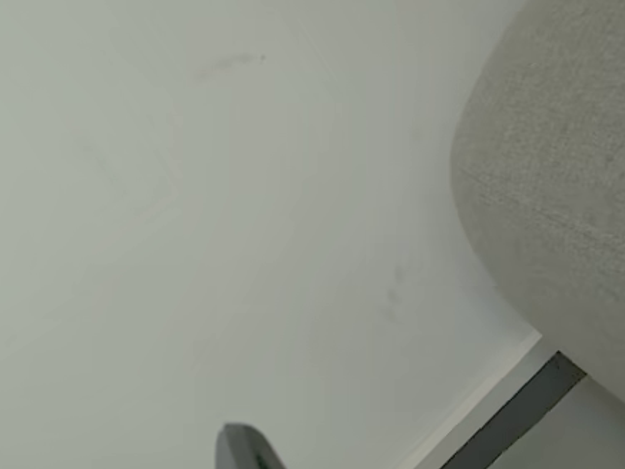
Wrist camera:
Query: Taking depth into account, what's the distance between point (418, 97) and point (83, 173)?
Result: approximately 259 millimeters
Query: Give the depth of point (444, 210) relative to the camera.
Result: approximately 636 millimeters
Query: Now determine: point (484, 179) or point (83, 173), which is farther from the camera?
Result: point (83, 173)
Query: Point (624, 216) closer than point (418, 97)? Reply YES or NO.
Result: YES
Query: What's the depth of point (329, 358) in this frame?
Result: approximately 651 millimeters
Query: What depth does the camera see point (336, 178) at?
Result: approximately 603 millimeters
